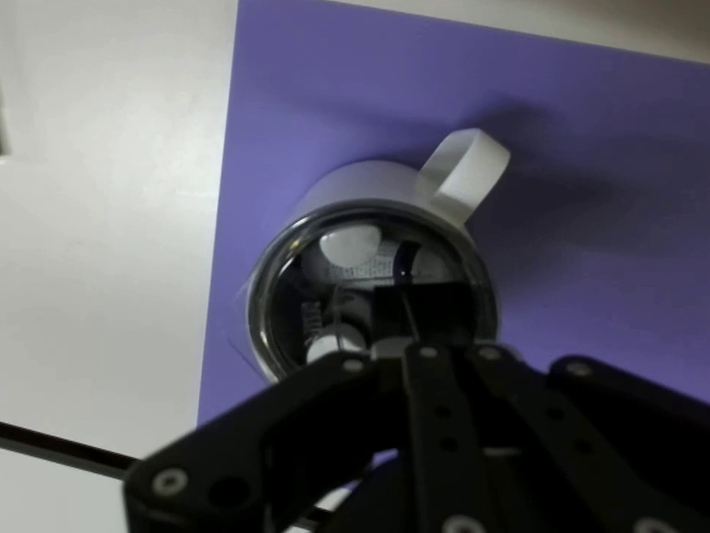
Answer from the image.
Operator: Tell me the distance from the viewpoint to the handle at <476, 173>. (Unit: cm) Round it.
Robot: Approximately 18 centimeters.
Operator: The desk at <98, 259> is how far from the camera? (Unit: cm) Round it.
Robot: Estimated at 29 centimeters.
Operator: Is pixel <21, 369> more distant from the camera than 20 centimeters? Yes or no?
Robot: yes
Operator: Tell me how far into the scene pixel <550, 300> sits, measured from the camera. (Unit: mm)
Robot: Looks like 283 millimeters.
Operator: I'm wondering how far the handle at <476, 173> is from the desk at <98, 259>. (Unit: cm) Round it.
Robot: I get 21 centimeters.
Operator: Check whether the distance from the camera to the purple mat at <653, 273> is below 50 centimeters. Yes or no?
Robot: yes
